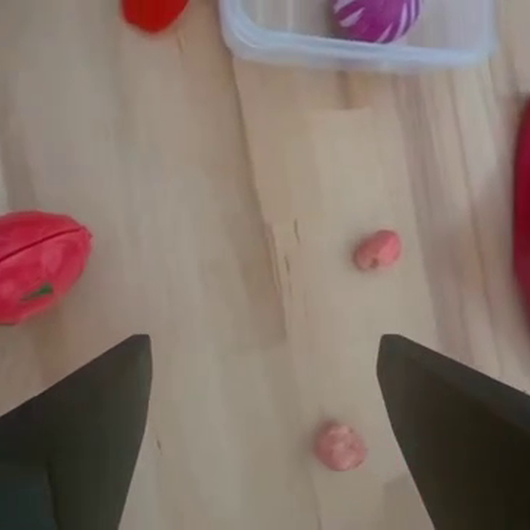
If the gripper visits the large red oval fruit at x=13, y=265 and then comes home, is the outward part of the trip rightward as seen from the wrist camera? no
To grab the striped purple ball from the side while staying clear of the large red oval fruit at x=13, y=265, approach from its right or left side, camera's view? right
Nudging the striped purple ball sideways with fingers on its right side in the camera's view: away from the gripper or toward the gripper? toward the gripper
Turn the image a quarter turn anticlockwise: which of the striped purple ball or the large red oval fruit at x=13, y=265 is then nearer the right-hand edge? the large red oval fruit
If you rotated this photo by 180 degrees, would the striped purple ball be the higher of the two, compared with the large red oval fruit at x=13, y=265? no
